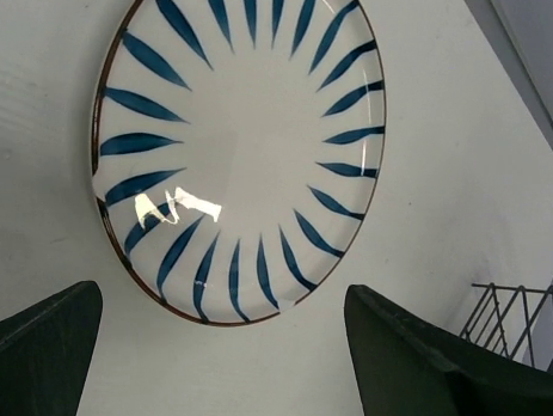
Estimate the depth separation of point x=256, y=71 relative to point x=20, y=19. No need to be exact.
Roughly 8 cm
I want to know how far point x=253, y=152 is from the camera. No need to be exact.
Roughly 26 cm
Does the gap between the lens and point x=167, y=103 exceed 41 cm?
No
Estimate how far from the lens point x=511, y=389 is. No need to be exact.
Roughly 7 cm
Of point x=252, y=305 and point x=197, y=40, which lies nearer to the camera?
Point x=197, y=40
